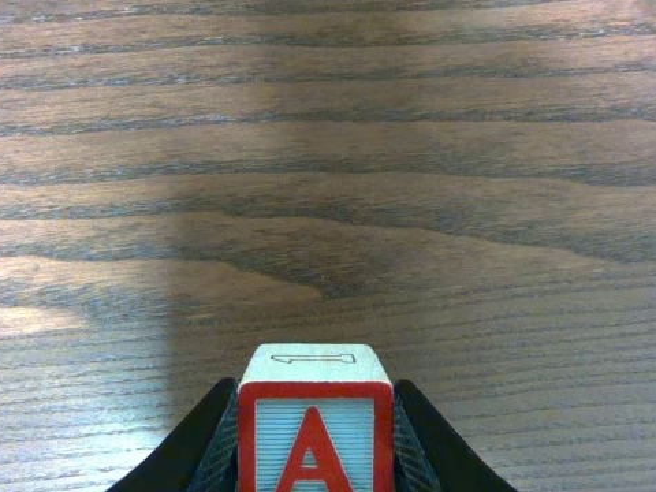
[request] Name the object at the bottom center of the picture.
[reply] A lettered toy block
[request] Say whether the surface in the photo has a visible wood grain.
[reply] Yes, it does.
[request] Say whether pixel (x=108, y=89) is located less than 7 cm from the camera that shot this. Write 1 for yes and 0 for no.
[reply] 0
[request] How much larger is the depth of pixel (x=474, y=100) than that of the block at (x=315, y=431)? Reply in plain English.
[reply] How much farther pixel (x=474, y=100) is than the block at (x=315, y=431) from the camera: 3.4 cm.
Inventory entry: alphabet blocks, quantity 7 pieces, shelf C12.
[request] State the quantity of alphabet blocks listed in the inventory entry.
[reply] The entry lists 7 pieces.
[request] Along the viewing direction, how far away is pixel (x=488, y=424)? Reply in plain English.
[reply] Pixel (x=488, y=424) lies at roughly 11.8 cm from the camera.
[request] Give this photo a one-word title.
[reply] Block
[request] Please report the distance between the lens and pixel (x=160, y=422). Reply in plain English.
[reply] The estimated depth of pixel (x=160, y=422) from the camera is 11.3 cm.
